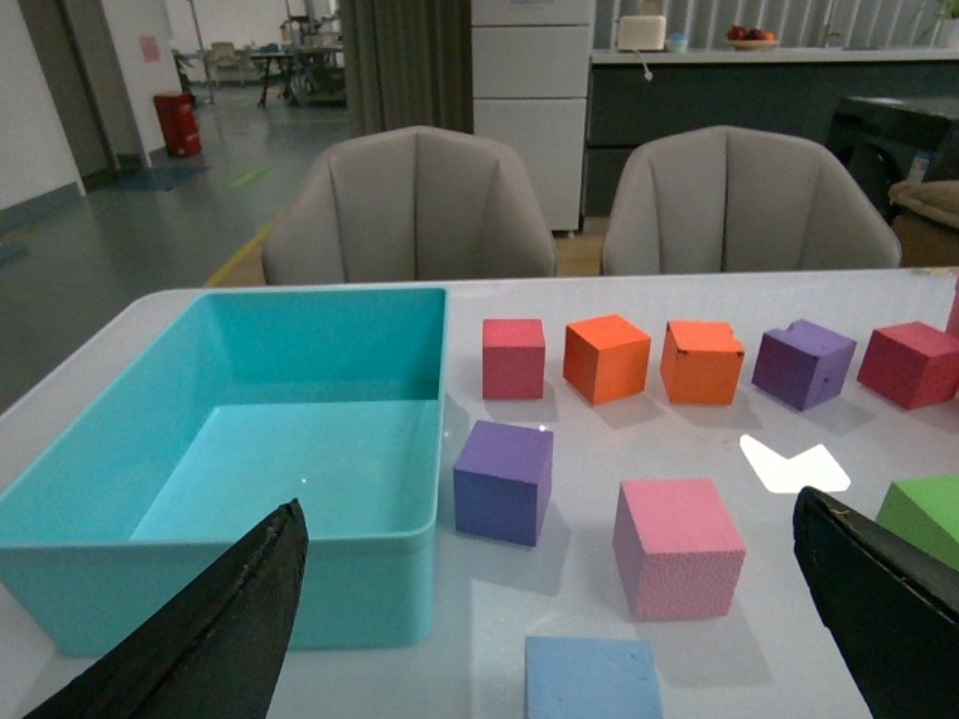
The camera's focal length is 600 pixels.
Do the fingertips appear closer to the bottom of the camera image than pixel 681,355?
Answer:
Yes.
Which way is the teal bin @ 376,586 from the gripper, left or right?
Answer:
Left.
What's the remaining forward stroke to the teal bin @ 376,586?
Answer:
Approx. 14.1 centimeters.
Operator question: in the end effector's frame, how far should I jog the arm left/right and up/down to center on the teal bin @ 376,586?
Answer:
Left 6.3 centimeters and down 19.1 centimeters.
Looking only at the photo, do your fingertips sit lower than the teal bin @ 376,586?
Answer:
No.
